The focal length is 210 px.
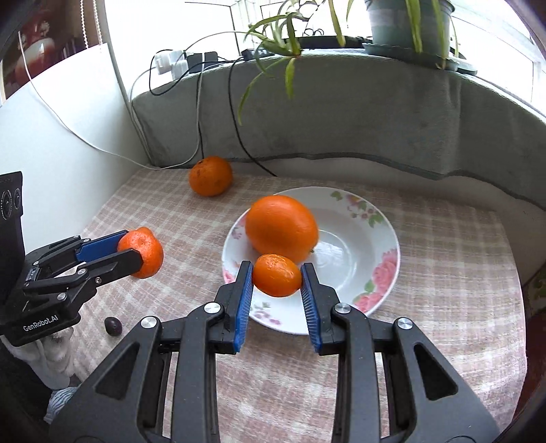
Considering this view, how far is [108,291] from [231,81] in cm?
37.6

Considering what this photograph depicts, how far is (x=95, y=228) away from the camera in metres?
0.346

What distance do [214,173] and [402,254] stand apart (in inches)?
11.20

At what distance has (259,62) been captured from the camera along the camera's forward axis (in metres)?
0.151

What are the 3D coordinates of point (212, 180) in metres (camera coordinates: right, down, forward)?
(-0.095, -0.053, 0.311)

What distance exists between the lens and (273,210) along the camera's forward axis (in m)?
0.195

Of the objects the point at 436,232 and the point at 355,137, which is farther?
the point at 355,137

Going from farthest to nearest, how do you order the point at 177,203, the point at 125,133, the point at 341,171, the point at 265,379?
1. the point at 125,133
2. the point at 177,203
3. the point at 341,171
4. the point at 265,379

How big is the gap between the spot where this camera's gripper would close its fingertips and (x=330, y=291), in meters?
0.045

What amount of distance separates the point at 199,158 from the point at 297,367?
42.2cm

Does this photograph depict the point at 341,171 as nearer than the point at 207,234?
No

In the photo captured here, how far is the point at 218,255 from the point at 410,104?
1.016 feet

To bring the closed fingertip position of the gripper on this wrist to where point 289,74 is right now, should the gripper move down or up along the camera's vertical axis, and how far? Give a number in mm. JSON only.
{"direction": "up", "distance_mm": 195}

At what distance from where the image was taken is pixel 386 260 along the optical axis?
0.179 metres

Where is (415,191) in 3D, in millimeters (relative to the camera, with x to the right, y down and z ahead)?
(220, -38, 274)

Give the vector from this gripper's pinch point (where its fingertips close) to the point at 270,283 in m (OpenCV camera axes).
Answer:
(-0.003, 0.000, -0.021)

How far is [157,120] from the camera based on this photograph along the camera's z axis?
394mm

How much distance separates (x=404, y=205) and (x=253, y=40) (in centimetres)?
103.5

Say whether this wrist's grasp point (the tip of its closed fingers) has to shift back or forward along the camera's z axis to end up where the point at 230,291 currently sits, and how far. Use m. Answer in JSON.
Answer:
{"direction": "back", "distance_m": 0.036}

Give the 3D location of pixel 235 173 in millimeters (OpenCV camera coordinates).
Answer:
(-73, -79, 387)

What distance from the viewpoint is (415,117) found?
0.198 metres

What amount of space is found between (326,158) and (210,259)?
22.8 cm

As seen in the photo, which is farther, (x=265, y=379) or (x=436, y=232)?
(x=436, y=232)

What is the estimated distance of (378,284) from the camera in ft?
0.539

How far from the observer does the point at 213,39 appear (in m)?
0.638

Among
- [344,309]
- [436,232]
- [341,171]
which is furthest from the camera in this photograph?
[341,171]

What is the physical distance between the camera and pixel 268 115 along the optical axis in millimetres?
304
